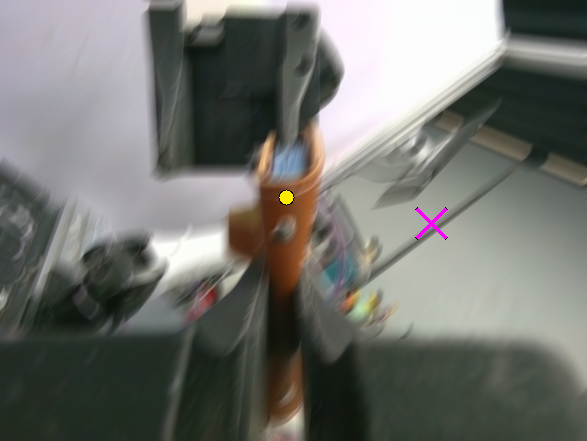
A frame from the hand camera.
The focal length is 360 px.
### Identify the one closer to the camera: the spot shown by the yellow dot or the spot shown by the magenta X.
The spot shown by the yellow dot is nearer the lens.

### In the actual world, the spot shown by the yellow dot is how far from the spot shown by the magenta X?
About 3.27 m.

